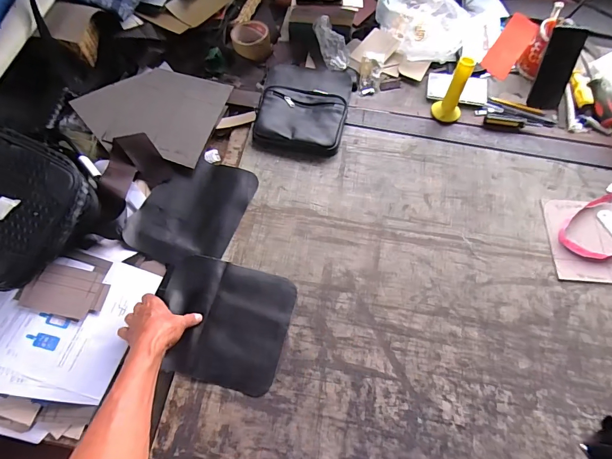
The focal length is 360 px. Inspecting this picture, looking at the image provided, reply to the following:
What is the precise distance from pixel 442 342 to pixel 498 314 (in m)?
0.115

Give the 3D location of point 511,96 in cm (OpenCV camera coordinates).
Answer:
(47.4, -30.7, 84.2)

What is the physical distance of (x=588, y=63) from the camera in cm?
85.3

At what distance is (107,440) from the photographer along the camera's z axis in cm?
36.8

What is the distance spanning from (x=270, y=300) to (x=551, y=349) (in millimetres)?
476

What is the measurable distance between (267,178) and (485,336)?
49.2 cm

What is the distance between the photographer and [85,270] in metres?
0.647

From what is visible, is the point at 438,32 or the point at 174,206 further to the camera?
the point at 438,32

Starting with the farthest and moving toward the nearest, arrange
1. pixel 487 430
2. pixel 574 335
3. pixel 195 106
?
pixel 195 106 > pixel 574 335 > pixel 487 430

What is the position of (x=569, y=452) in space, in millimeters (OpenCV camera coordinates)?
(392, 332, 544)

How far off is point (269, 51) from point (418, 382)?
2.605 ft

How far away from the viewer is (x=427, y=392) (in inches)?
22.54

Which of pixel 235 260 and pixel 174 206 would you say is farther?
pixel 174 206

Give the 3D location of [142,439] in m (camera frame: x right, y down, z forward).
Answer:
(-0.176, 0.226, 0.392)

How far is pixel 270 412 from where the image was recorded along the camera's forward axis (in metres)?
0.559

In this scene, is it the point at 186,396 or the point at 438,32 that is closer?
the point at 186,396

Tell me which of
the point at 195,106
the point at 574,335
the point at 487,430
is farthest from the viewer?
the point at 195,106

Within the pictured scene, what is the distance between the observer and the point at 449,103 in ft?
2.552

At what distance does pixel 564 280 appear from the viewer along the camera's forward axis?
2.170 feet

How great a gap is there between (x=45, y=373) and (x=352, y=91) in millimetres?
794

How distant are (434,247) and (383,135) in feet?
0.861

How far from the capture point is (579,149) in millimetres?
782

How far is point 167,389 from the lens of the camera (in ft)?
1.879
